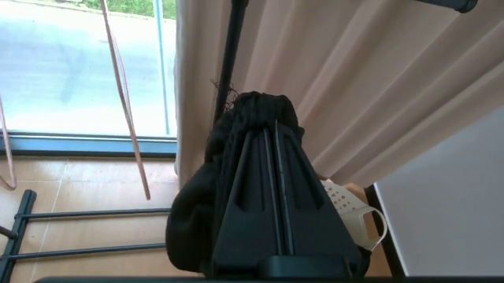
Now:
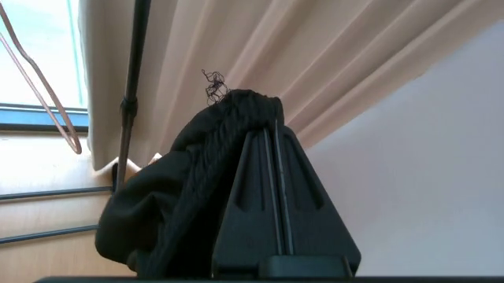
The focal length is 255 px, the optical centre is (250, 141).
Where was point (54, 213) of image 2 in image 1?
[149, 228]
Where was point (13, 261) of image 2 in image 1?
[119, 267]
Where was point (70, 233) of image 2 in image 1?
[160, 247]
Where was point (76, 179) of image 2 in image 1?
[166, 199]
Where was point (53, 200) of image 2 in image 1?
[148, 217]
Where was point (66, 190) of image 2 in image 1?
[158, 209]
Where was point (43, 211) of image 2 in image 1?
[141, 226]
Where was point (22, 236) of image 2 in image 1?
[126, 246]
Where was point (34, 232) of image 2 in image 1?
[134, 243]
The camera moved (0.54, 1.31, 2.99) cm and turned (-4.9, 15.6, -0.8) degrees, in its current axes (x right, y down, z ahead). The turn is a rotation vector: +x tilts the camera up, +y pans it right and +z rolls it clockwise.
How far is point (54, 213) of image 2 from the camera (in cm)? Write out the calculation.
Match in image 1: (149, 228)
Lens distortion: small
Corrected for the turn = (149, 228) rotated by (4.9, -15.6, 0.8) degrees = (60, 214)
Disparity in x = 60 − 54 = 6 px, too small to triangulate
Depth ≈ 96.0 cm
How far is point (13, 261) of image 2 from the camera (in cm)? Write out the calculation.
Match in image 1: (119, 267)
Lens distortion: too large to triangulate
Depth ≈ 85.3 cm
